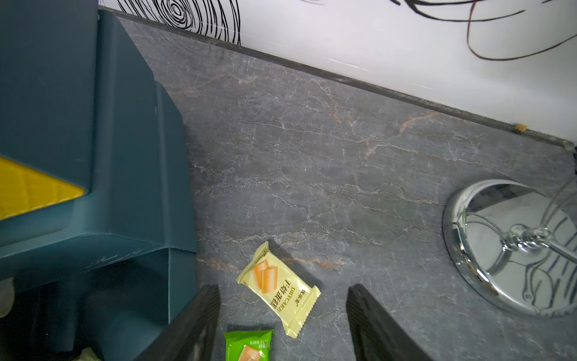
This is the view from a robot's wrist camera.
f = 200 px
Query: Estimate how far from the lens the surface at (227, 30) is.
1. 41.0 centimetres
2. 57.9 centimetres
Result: 1
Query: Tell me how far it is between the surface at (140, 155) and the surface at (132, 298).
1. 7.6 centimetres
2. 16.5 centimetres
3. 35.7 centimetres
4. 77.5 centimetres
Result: 2
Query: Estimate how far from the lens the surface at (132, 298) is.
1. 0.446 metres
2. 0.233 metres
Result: 2
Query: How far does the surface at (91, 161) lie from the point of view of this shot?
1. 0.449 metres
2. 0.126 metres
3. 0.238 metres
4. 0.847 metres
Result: 2
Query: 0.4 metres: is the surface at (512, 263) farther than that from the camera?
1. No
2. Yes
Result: 1
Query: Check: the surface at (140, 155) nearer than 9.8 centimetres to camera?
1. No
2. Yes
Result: 1
